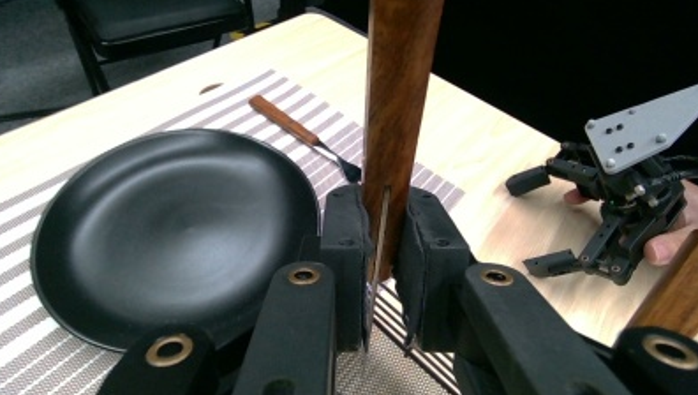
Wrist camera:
**Question:** Give me the depth of the wooden-handled fork at (300, 136). Use a full sentence.
**Answer:** The photo places the wooden-handled fork at (300, 136) at a depth of 40.5cm.

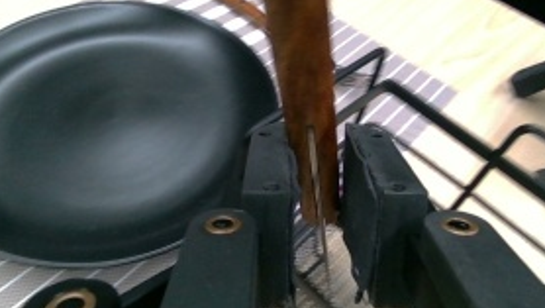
**Question:** Give me the depth of the black plate at (83, 118). Use a full sentence.
**Answer:** The photo places the black plate at (83, 118) at a depth of 27.9cm.

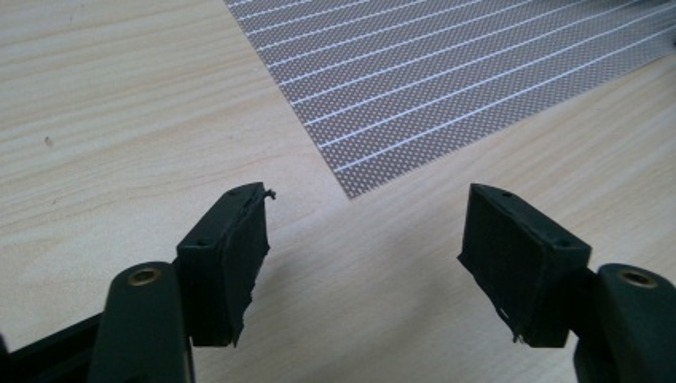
**Question:** Give me the depth of the grey striped placemat at (445, 72). Use a full sentence.
**Answer:** The photo places the grey striped placemat at (445, 72) at a depth of 16.1cm.

